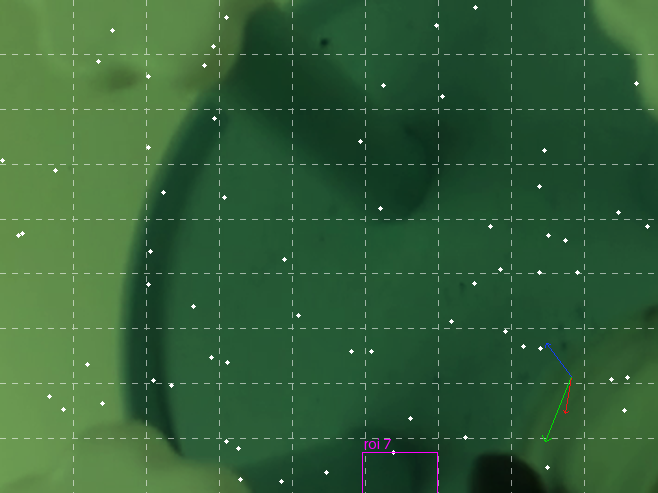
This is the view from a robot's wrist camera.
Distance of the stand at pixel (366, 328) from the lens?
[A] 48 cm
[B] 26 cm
B
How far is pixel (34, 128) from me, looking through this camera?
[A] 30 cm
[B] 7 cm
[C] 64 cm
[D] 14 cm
A
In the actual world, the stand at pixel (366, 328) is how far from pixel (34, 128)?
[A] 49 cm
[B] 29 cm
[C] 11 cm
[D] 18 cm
C
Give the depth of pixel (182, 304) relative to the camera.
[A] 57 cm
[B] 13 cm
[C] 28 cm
C
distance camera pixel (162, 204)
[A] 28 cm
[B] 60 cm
A
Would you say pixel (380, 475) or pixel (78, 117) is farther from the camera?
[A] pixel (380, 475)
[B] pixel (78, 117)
B
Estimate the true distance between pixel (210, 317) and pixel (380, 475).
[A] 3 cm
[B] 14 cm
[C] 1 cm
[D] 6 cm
D
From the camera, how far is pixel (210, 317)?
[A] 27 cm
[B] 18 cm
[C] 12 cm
A
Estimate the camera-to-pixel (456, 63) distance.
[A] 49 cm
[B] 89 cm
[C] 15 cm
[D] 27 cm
D
